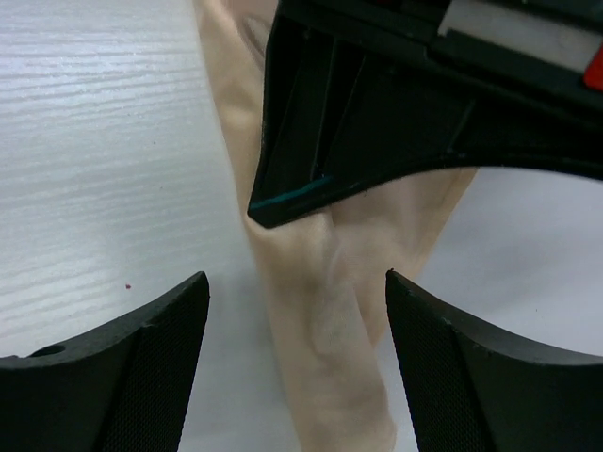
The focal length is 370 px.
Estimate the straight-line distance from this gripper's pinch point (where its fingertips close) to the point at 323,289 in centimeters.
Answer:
2.6

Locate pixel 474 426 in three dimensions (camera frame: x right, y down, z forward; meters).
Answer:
(0.036, 0.041, 0.075)

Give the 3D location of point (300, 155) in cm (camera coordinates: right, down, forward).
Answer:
(0.0, -2.5, 13.1)

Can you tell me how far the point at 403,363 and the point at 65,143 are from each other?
0.152m

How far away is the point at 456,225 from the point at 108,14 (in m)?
0.194

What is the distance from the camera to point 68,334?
0.496 feet

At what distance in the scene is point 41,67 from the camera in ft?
0.459

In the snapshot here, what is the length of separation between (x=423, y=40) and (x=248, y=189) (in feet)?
0.334

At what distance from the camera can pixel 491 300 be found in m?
0.220

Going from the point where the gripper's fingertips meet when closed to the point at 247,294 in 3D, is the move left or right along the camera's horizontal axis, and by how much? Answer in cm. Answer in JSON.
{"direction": "left", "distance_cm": 2.3}

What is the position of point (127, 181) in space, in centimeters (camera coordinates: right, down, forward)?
(-7.2, -1.9, 15.3)

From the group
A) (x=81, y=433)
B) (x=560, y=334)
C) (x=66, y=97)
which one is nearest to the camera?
(x=81, y=433)

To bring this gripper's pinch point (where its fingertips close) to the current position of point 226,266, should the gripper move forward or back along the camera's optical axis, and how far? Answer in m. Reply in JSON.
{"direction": "forward", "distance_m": 0.020}

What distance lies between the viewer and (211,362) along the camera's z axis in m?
0.171

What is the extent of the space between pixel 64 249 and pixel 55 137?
0.045m

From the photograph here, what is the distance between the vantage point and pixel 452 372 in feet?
0.281

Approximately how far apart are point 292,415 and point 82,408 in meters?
0.141

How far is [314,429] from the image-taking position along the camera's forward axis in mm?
184

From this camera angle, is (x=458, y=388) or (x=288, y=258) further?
(x=288, y=258)

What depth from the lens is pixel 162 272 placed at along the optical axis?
16.1 cm

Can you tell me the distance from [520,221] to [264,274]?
0.527 feet

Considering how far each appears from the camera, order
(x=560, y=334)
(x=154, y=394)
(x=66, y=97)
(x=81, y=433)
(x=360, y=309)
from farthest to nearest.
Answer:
(x=560, y=334)
(x=360, y=309)
(x=66, y=97)
(x=154, y=394)
(x=81, y=433)

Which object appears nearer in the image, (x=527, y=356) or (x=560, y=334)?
(x=527, y=356)

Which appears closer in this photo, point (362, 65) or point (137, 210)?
point (362, 65)

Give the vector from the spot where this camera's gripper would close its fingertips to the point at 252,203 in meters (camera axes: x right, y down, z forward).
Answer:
(-0.018, -0.030, 0.004)

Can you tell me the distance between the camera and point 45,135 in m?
0.142

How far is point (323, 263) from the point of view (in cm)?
16.7
